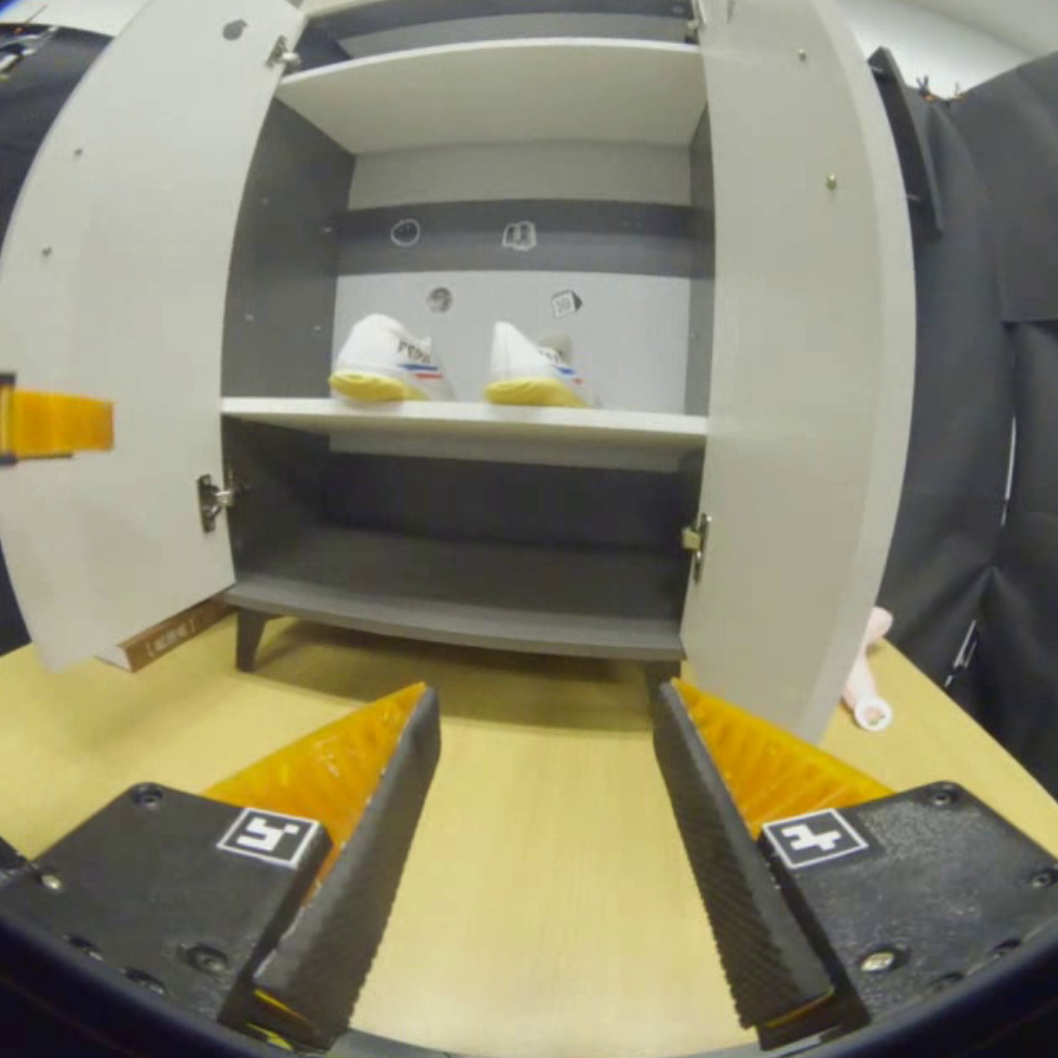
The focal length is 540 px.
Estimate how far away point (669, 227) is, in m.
0.63
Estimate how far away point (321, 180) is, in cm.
58.2
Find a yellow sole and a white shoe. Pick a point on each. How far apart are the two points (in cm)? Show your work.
Yellow sole: pixel (518, 390), depth ~ 41.6 cm
White shoe: pixel (383, 368), depth ~ 41.8 cm
Offset in the image plane ~ 11.3 cm
Depth offset = 41.8 - 41.6 = 0.2 cm
Straight-line distance = sqrt(offset in the image plane**2 + depth offset**2) = sqrt(11.3**2 + 0.2**2) = 11.3 cm
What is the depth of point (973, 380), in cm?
78.6
